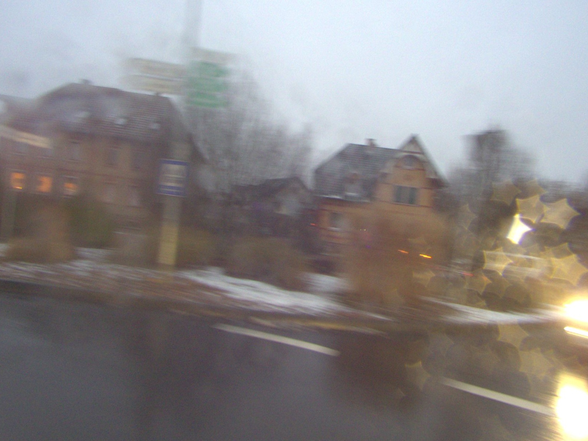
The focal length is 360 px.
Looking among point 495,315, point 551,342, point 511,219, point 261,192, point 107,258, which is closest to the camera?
point 551,342

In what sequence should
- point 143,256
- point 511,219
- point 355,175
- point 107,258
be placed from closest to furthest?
point 107,258 → point 143,256 → point 511,219 → point 355,175

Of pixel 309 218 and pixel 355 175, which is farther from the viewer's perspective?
pixel 355 175

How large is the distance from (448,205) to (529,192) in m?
3.00

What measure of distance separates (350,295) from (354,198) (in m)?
22.9

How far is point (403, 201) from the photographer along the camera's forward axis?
3026 centimetres

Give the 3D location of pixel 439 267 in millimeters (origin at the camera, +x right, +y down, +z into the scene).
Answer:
(3145, 982, 7752)

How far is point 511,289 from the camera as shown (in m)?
9.40

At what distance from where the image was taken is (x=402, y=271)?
279 inches

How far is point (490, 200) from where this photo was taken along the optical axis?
15.8 meters

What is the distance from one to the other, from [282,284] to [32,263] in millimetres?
4861

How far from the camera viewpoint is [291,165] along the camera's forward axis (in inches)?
516

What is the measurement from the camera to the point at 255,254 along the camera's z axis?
360 inches

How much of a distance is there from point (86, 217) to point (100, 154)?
21.9 meters

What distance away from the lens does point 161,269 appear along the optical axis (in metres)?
8.22

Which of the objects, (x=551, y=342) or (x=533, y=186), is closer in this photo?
(x=551, y=342)

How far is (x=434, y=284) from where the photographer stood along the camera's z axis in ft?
25.0

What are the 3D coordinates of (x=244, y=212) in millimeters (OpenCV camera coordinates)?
(-1810, -287, 13462)

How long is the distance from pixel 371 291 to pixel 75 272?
5695 millimetres

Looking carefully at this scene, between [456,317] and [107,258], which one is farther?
[107,258]

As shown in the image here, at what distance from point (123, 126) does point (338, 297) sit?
99.7 ft

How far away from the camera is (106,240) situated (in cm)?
1279

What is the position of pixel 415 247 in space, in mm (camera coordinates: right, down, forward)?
(2377, 512, 7026)
